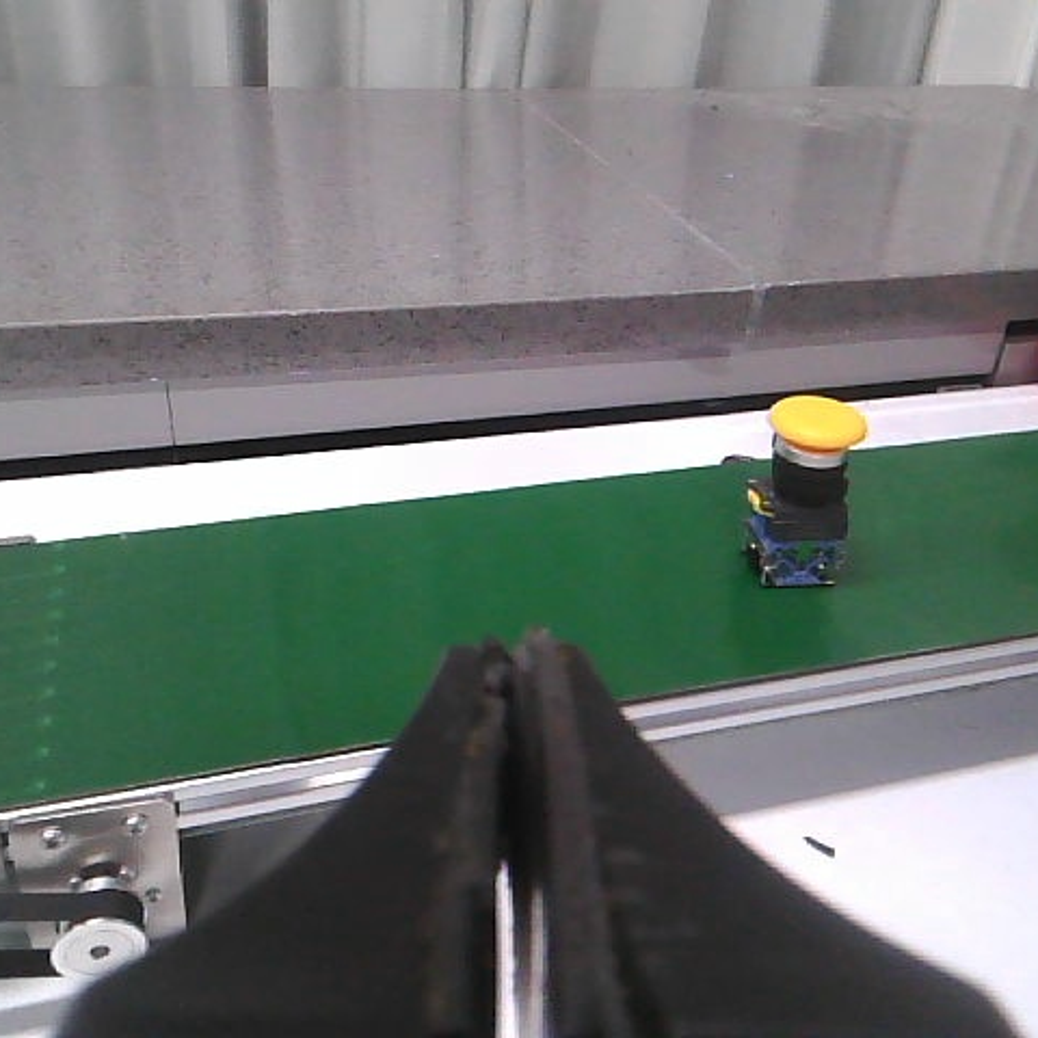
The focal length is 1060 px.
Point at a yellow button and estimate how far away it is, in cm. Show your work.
Position in the image: (814, 422)
Opposite edges: (773, 423), (866, 423)
Size in the image = 866 - 773 = 93 px
True size ~ 3.7 cm
Depth = focal length * true size / size in the image = 1060 * 3.7 / 93 = 42.2 cm
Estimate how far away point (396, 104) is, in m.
1.08
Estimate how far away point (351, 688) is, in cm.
38.1
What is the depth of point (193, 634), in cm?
40.3
